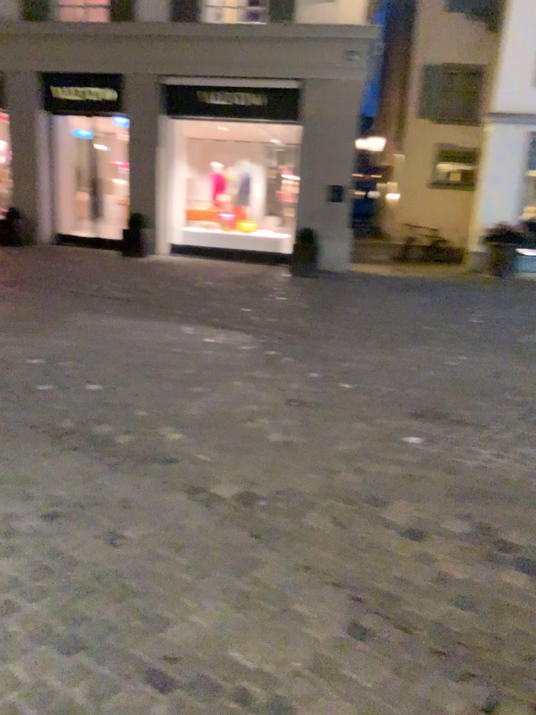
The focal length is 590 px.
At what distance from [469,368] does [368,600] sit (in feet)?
10.6

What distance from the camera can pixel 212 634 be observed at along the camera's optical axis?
6.00ft

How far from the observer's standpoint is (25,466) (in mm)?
2834

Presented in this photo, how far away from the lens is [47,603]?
74.9 inches

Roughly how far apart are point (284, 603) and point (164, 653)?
446 mm

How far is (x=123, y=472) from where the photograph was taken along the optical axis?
2.84m

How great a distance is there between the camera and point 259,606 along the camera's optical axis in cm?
197

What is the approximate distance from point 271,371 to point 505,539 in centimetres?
229

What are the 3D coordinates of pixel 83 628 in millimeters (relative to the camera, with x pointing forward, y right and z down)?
(1801, -556, 846)

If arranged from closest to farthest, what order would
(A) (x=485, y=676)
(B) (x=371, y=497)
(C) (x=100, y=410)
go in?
(A) (x=485, y=676)
(B) (x=371, y=497)
(C) (x=100, y=410)

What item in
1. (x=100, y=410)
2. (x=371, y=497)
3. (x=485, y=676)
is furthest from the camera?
(x=100, y=410)

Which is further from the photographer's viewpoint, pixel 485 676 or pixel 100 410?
pixel 100 410

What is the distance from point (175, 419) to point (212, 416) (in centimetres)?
22

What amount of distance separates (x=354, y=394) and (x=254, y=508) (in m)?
1.67

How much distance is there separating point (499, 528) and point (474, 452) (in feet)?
2.53

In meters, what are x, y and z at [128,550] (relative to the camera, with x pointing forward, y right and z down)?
(2.22, -0.52, 0.75)

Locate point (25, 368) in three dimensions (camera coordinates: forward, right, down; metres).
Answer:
(4.19, -1.71, 0.13)

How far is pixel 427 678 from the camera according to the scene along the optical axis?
173 centimetres

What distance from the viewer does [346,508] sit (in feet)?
8.60

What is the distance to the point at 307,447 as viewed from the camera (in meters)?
3.22

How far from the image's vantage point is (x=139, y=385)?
4012 mm

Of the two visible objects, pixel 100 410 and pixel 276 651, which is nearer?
pixel 276 651
